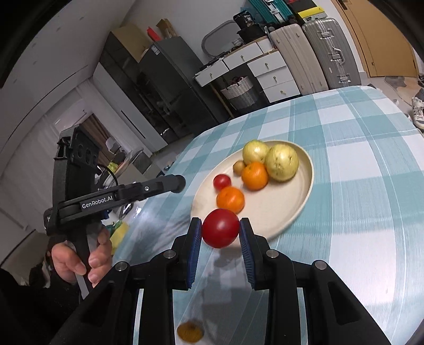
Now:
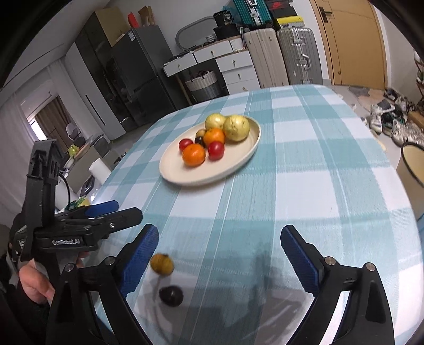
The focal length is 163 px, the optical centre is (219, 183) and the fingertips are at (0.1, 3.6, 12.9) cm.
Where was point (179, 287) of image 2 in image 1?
out of view
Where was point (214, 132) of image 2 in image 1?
[255, 168]
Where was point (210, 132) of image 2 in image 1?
[250, 168]
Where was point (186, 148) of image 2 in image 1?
[222, 191]
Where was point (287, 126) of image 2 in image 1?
[343, 152]
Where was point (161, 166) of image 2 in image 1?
[195, 204]
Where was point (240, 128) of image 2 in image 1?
[287, 166]
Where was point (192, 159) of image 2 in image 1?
[229, 207]
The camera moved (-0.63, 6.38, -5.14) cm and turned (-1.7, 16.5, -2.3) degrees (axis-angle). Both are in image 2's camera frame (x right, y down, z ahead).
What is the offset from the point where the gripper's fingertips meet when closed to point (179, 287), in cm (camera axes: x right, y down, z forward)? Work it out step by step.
Match in image 1: out of view, so can't triangulate
Estimated depth: about 13.4 cm
Right of the camera: about -4.0 cm
Down from the camera: about 10.3 cm
From the fingertips = (right, down, depth) - fingertips = (-4.0, 10.3, 13.4) - (0.1, 3.6, 12.9) = (-4.1, 6.7, 0.5) cm
Is that point where the fingertips would close? no
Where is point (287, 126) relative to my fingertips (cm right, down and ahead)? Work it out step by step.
Match in image 1: (343, 152)
Lens distortion: too large to triangulate
Estimated depth: about 27.1 cm
Right of the camera: about 12.5 cm
Down from the camera: about -10.6 cm
From the fingertips = (right, down, depth) - fingertips = (12.5, -10.6, 27.1) - (0.1, 3.6, 12.9) = (12.4, -14.2, 14.2) cm
Is that point where the fingertips would close? no
